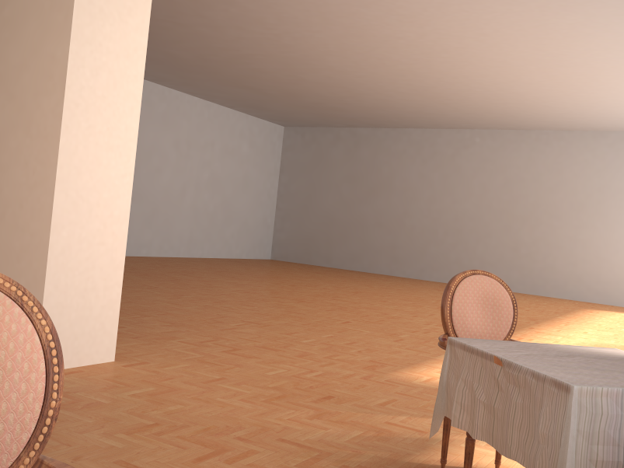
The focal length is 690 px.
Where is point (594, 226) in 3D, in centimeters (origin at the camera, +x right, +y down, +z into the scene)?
(657, -18, 1636)

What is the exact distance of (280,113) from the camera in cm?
1830

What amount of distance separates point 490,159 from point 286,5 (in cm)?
975

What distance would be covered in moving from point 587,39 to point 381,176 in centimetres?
971

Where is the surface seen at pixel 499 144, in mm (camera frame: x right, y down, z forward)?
(4693, -2257, 17508)

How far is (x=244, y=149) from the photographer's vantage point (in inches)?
746

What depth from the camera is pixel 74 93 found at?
13.7ft

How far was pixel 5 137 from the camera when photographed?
4.36 meters

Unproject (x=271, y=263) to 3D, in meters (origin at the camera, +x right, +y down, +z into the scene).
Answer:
(-1.10, 0.79, 18.72)

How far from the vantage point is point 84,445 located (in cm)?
298

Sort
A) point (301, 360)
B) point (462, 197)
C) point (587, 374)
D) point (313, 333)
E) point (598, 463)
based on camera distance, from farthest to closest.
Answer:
point (462, 197) → point (313, 333) → point (301, 360) → point (587, 374) → point (598, 463)

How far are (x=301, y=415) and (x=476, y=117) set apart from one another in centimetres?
1343

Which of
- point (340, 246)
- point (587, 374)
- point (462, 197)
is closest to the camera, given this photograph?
point (587, 374)

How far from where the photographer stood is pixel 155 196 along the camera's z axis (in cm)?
1600

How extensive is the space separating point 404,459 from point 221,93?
13.8 meters

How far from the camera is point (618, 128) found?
15884 millimetres

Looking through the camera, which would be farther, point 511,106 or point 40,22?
point 511,106

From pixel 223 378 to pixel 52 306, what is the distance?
1193mm

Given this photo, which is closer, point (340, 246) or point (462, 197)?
point (462, 197)

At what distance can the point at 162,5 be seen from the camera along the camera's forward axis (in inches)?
383

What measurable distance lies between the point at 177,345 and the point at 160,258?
1057cm

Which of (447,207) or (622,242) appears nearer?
(622,242)

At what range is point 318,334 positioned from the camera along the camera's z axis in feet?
22.7
